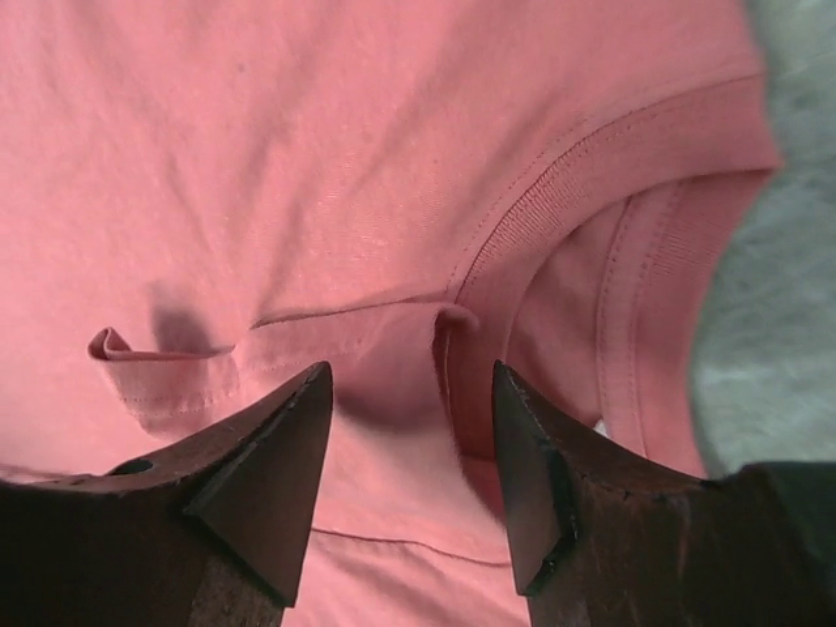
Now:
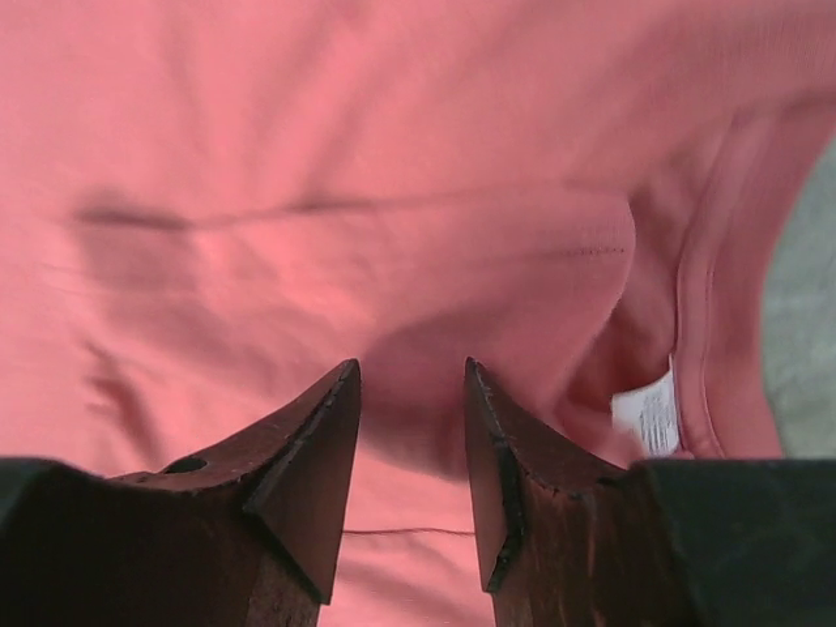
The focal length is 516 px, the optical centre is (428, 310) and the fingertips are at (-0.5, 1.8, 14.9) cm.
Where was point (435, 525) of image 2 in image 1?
[425, 540]
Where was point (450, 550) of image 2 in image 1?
[438, 563]
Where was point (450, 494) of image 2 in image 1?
[433, 512]
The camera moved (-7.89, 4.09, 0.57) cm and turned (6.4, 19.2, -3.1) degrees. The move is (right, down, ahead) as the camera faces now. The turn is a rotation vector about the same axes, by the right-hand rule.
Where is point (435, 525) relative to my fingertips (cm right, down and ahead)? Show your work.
Match in image 1: (425, 540)
Lens distortion: small
Without the rotation = (425, 540) rotated by (-6.4, -19.2, 3.1) degrees = (223, 627)
Shift in x = 223 - 435 = -212 px
Pixels from centre = 223 - 428 = -205 px
Depth = (focal length * move right - pixels from centre * move ahead) / shift = (516 * (-7.89) - (-205) * 0.57) / (-212) = (-4071.24 - (-116.85)) / (-212) = -3954.39 / (-212) = 18.7 cm
Right of the camera = (x - centre x) * depth / focal length = (435 - 428) * 18.7 / 516 = 0.3 cm
Down from the camera = (y - centre y) * depth / focal length = (525 - 310) * 18.7 / 516 = 7.8 cm
From the fingertips = (right, down, depth) - fingertips = (0.3, 7.8, 18.7) - (-0.5, 1.8, 14.9) = (0.8, 6.0, 3.8) cm
Between the fingers? no
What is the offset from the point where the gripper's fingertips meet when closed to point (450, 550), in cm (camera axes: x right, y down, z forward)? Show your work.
Match in image 1: (438, 563)
Lens distortion: small
Without the rotation = (438, 563) rotated by (-6.4, -19.2, 3.1) degrees = (236, 652)
Shift in x = 236 - 450 = -214 px
Pixels from centre = 236 - 428 = -192 px
Depth = (focal length * move right - pixels from centre * move ahead) / shift = (516 * (-7.89) - (-192) * 0.57) / (-214) = (-4071.24 - (-109.44)) / (-214) = -3961.8 / (-214) = 18.5 cm
Right of the camera = (x - centre x) * depth / focal length = (450 - 428) * 18.5 / 516 = 0.8 cm
Down from the camera = (y - centre y) * depth / focal length = (550 - 310) * 18.5 / 516 = 8.6 cm
From the fingertips = (right, down, depth) - fingertips = (0.8, 8.6, 18.5) - (-0.5, 1.8, 14.9) = (1.3, 6.8, 3.6) cm
Between the fingers? no
